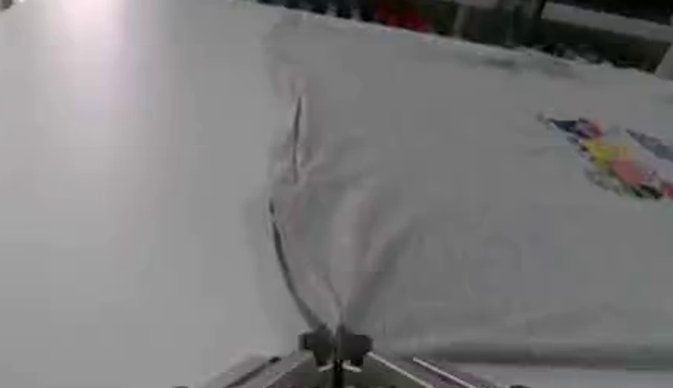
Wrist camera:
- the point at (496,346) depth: 0.242 m
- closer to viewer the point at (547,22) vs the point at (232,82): The point at (232,82)
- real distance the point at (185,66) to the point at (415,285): 0.296 m
